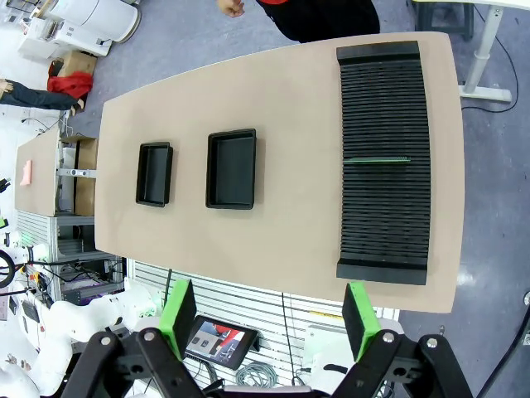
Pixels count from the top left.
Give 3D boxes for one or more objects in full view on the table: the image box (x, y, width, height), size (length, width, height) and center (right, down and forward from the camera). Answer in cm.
- black slotted rack: [337, 41, 94, 243]; [47.7, 18.1, 4.8]; [23.7, -8.3, 54.6] cm

